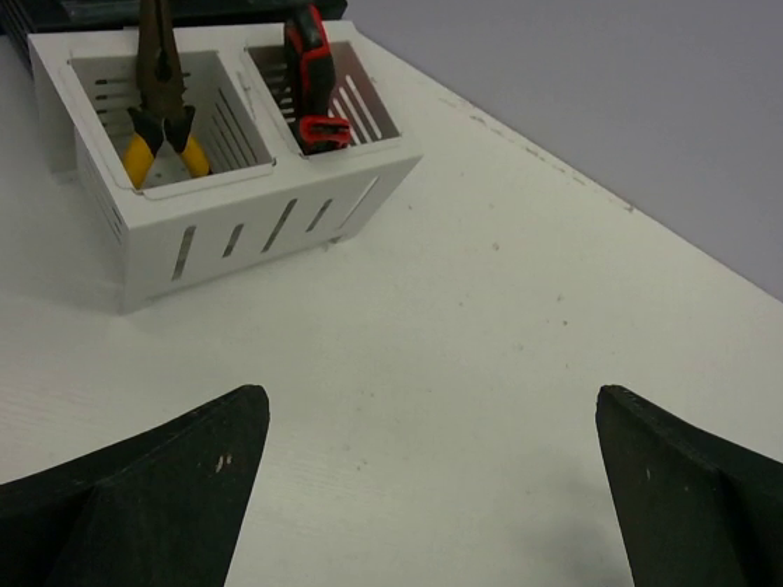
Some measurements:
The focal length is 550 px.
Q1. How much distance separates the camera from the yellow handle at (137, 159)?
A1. Roughly 29.9 centimeters.

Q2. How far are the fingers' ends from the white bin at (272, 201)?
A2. Roughly 20.5 centimeters.

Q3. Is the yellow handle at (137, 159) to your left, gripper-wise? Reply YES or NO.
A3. YES.

